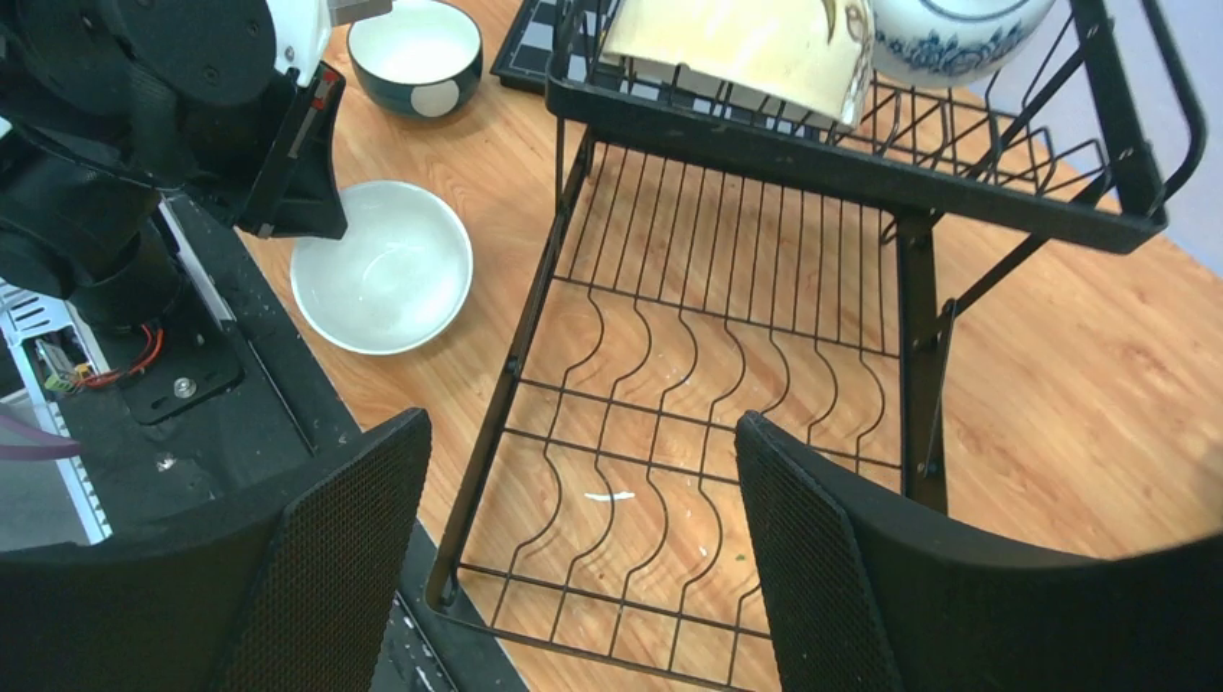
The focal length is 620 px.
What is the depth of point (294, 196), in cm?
36.1
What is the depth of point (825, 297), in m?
0.520
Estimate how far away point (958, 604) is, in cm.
5.5
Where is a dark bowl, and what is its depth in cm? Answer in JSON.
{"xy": [414, 46], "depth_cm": 56.3}
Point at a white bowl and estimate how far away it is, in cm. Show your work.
Position in the image: (384, 280)
Edge pixels: (324, 336), (444, 204)
Apparent span = √((444 - 324)² + (336 - 204)²) = 178 px
Actual span ≈ 11.6 cm
Distance from the camera = focal length · actual span / apparent span = 620 · 11.6 / 178 = 40.4 cm
